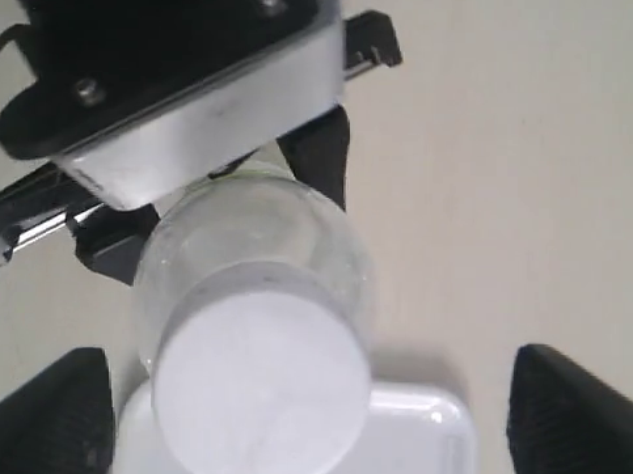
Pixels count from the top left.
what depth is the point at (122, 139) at about 137 mm
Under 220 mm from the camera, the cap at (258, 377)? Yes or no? yes
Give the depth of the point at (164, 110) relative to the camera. about 137 mm
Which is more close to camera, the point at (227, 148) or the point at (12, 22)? the point at (227, 148)
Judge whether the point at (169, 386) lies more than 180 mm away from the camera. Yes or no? no
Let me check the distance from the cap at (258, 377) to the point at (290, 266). about 21 mm
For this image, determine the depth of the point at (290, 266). about 118 mm
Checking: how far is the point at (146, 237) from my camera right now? about 217 mm
